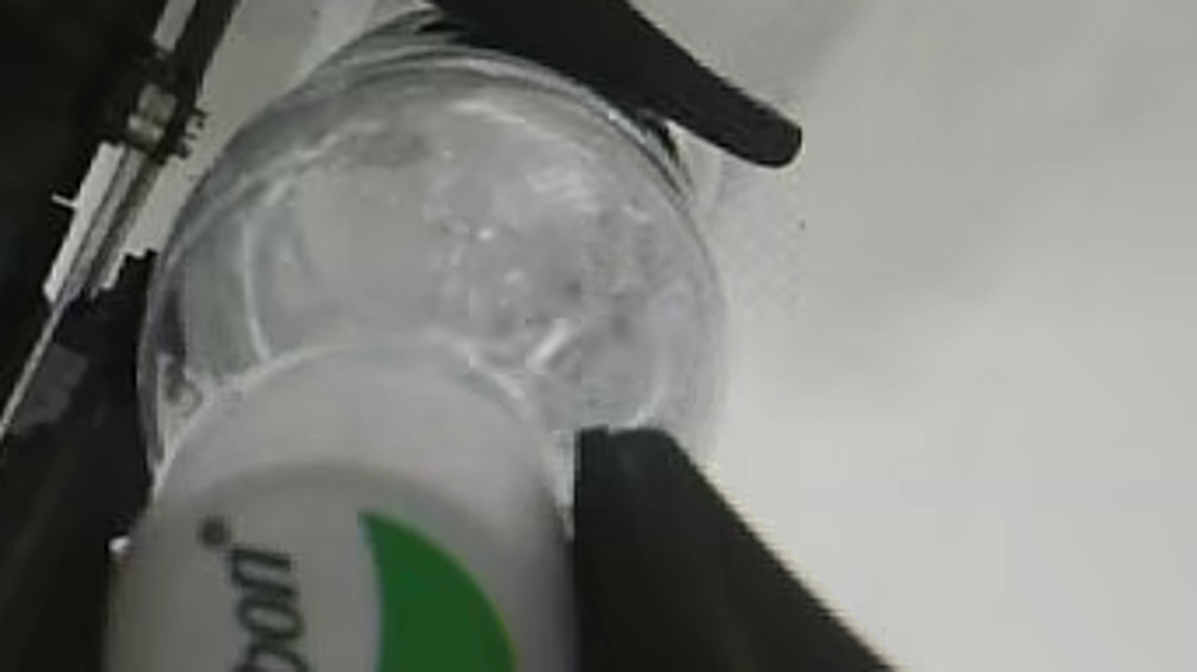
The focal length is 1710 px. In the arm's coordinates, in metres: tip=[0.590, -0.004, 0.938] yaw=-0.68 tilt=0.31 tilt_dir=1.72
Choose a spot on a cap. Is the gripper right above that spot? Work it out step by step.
Cap: pixel (337, 652)
Spot straight below the gripper: (349, 556)
Offset right in the image ≈ 0.003 m
Offset up in the image ≈ 0.003 m
Image right, in the arm's axes = (cos(yaw), sin(yaw)) = (cos(-0.68), sin(-0.68)) = (0.778, -0.629)
Image up, in the arm's axes = (-sin(yaw), cos(yaw)) = (0.629, 0.778)
Move = offset right × image right + offset up × image up = 0.003 × (0.778, -0.629) + 0.003 × (0.629, 0.778) = (0.004, 0.000) m
Goal = tip + move = (0.590, -0.004) + (0.004, 0.000) = (0.594, -0.004) m
Distance to move = √(0.004² + 0.000²) = 0.004 m
Lined up (within 0.02 m)? 0.004 < 0.02, so yes
